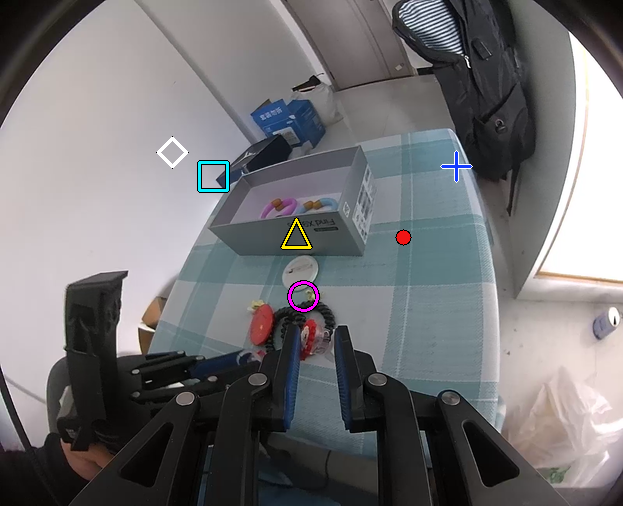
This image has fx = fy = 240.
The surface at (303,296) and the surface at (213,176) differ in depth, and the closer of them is the surface at (303,296).
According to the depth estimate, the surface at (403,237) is 21.4 cm from the camera.
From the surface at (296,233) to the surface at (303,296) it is 6.1 cm.
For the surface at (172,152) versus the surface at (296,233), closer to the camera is the surface at (296,233).
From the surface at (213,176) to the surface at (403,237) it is 118.5 cm.
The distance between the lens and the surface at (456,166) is 22.5 cm.
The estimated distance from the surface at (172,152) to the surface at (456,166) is 116.6 cm.
